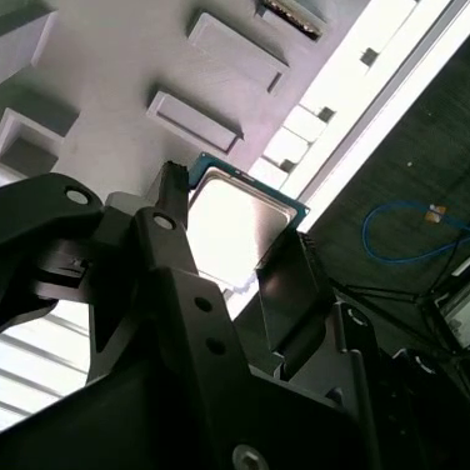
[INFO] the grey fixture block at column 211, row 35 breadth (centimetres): 1.7
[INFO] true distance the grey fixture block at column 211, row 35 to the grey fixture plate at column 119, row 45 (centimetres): 5.3
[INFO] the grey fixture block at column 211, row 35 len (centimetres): 5.6
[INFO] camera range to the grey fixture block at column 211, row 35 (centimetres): 26.3
